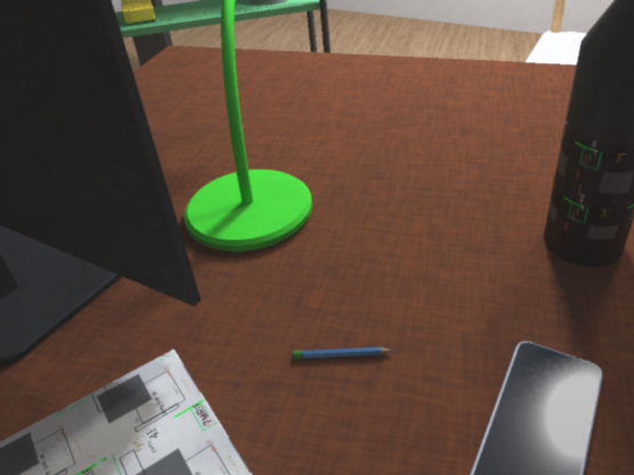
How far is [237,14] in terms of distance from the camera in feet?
4.49

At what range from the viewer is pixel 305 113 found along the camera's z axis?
93.3cm

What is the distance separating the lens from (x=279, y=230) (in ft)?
2.20

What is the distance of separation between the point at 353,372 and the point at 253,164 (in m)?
0.40

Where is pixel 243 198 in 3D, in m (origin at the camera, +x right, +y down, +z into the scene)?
(-0.090, -0.049, 0.709)

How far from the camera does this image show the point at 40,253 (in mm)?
689

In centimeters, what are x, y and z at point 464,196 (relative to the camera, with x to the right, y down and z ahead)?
(19.2, -5.4, 71.7)

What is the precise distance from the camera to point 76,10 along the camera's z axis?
32.6 cm

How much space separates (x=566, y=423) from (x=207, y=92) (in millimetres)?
814

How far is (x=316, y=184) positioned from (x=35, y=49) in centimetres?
43.9

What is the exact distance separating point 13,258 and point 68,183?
0.951 feet

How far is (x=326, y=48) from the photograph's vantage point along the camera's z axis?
1.47 metres

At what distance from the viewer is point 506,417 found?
1.525 feet

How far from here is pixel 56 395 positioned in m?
0.54

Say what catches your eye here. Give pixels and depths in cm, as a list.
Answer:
- pencil (339,353): 53.6 cm
- phone (539,438): 44.8 cm
- bottle (615,118): 48.6 cm
